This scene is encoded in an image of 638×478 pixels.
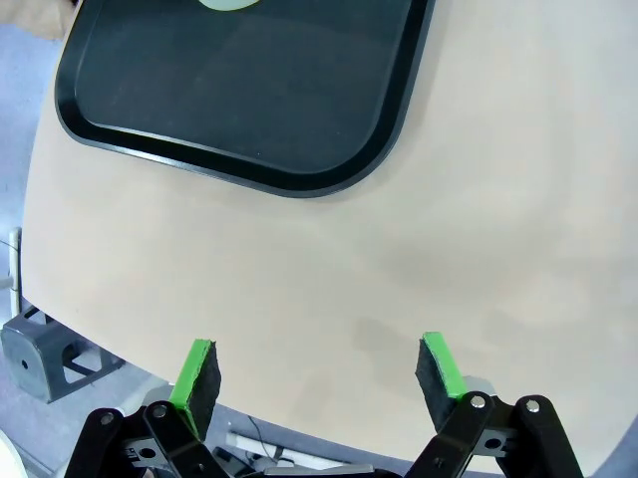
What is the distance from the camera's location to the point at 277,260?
225mm

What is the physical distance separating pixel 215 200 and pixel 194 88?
0.077 m

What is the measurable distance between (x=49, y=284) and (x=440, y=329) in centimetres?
31.8

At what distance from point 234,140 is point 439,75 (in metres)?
0.133

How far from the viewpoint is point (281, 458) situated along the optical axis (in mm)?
1105

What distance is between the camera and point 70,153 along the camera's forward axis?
23.4 centimetres

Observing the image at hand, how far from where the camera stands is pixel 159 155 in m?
0.209

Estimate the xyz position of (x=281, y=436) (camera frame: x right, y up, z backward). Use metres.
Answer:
(-0.125, -0.656, -1.115)

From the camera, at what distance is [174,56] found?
0.210m

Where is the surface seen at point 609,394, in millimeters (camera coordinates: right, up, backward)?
(240, -123, -208)

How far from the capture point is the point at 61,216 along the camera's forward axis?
0.798 feet

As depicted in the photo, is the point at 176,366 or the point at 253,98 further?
the point at 176,366

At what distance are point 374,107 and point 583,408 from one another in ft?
0.919

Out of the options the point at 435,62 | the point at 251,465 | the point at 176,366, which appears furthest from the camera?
the point at 251,465

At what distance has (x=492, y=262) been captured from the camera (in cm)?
20.8

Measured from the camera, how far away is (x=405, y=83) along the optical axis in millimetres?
186

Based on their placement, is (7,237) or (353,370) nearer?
(353,370)

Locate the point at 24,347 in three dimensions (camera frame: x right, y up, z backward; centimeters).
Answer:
(-94.1, -32.6, -84.7)

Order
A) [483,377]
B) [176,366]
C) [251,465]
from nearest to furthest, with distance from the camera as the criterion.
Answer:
[483,377] < [176,366] < [251,465]

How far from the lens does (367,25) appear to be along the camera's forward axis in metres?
0.193

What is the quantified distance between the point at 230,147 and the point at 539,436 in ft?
0.697

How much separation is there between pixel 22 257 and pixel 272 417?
10.63 inches

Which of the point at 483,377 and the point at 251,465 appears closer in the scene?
the point at 483,377
